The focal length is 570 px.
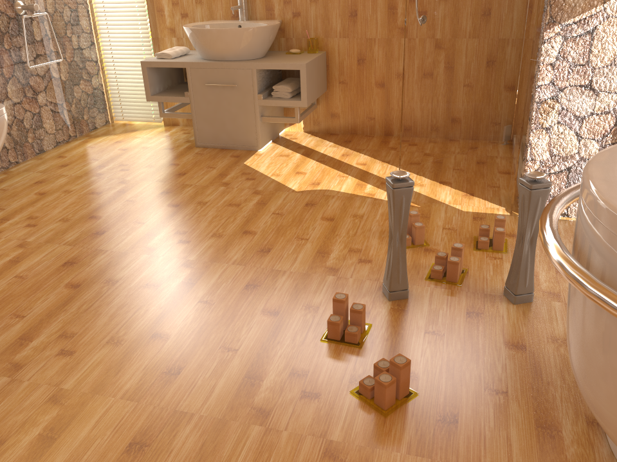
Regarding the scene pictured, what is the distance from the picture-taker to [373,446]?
4.83 feet

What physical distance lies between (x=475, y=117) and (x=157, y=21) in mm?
2357

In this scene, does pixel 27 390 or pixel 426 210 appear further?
pixel 426 210

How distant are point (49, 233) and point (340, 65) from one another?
7.21ft

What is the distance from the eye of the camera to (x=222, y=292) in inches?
86.1

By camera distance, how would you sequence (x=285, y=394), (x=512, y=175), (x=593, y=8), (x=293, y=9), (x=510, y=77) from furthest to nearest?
(x=293, y=9)
(x=510, y=77)
(x=512, y=175)
(x=593, y=8)
(x=285, y=394)

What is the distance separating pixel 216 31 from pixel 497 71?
67.9 inches

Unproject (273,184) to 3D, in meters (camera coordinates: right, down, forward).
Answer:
(-0.20, -0.27, 3.23)

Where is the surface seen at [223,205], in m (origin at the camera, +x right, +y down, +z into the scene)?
(-0.44, -0.13, 2.97)

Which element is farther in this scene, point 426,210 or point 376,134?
point 376,134

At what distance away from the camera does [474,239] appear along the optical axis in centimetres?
251

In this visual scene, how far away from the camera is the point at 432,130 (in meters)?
3.32

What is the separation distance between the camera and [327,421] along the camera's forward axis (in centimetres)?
156

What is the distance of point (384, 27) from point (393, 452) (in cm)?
297

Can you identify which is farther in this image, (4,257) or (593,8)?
(4,257)

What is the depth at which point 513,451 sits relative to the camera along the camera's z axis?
1.44m

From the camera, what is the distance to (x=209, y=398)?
1653 millimetres

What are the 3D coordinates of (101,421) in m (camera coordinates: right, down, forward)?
(-0.58, 0.53, 1.59)

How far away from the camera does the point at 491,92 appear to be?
3.50 metres

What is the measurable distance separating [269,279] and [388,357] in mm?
649

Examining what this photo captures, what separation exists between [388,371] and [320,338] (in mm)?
322

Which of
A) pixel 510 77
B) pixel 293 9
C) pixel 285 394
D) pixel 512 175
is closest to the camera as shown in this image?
pixel 285 394

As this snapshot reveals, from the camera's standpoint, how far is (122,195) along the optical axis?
10.3ft
